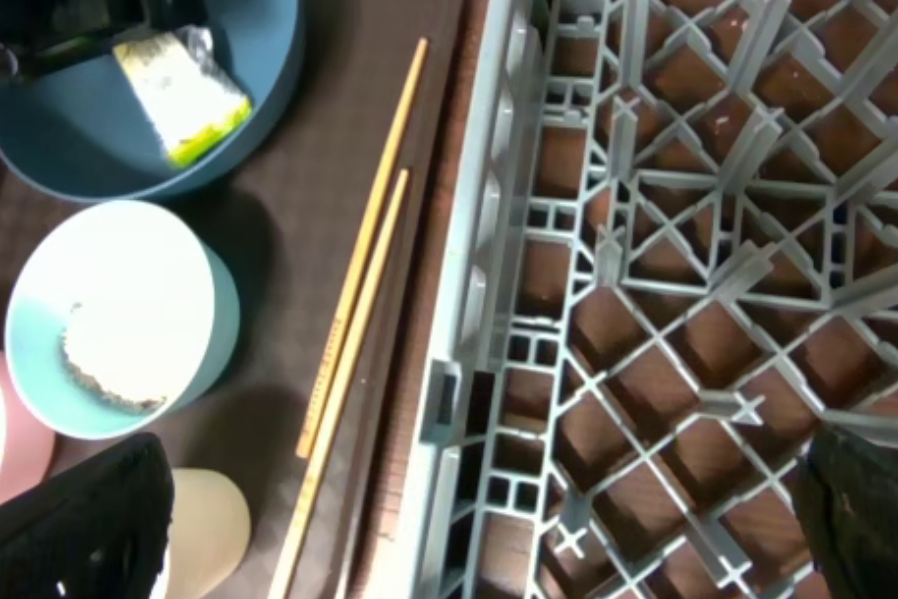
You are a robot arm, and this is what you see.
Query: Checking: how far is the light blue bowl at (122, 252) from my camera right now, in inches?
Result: 14.1 in
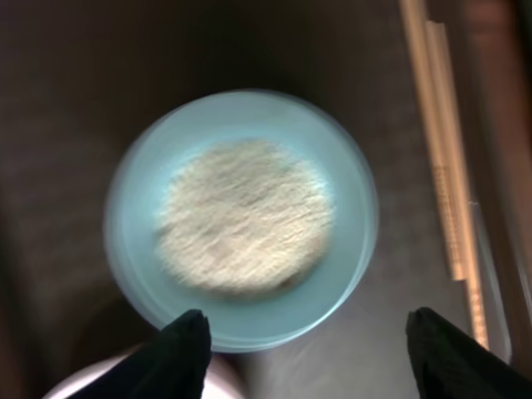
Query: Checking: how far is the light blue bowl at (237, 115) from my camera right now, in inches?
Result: 7.4 in
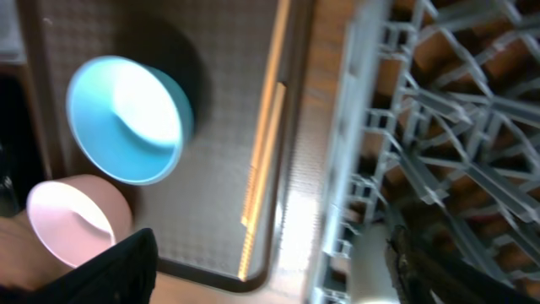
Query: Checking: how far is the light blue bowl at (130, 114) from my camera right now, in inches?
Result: 11.9 in
